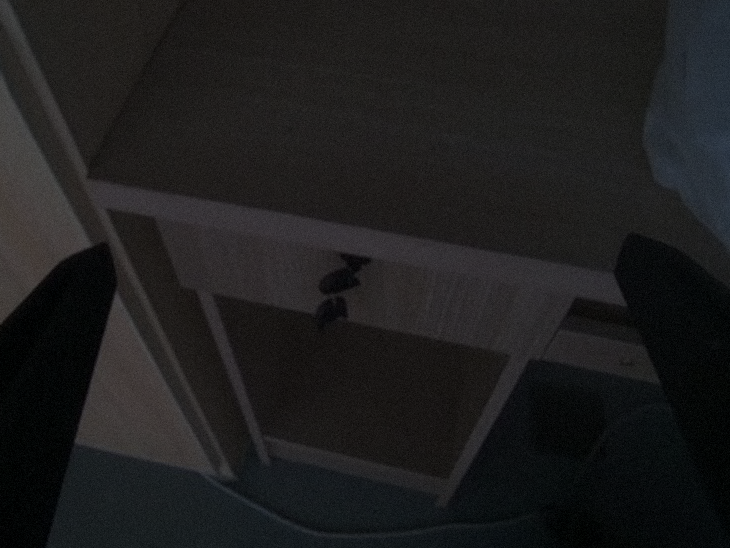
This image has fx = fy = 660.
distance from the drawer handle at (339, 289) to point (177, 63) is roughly 0.207 m
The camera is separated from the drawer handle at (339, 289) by 0.447 m.
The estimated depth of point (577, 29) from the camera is 0.507 m.
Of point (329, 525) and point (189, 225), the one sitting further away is point (329, 525).
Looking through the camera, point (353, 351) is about 1.013 m away.
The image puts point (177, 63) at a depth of 0.469 m.
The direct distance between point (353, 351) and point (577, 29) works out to 0.618 m.
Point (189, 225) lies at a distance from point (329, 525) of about 0.689 m.
